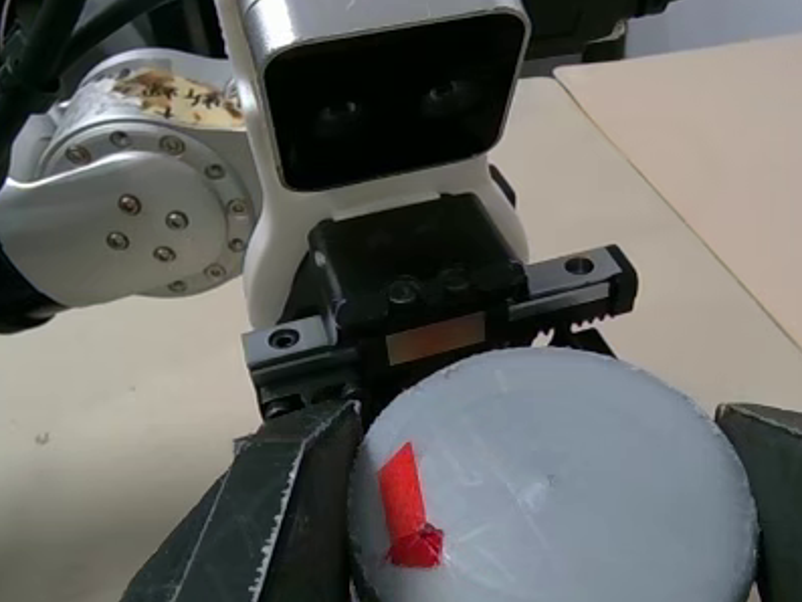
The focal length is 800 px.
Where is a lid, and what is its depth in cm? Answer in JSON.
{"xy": [544, 554], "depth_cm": 8.3}
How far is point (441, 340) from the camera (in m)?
0.150
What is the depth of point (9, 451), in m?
0.340
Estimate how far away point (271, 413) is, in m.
0.153
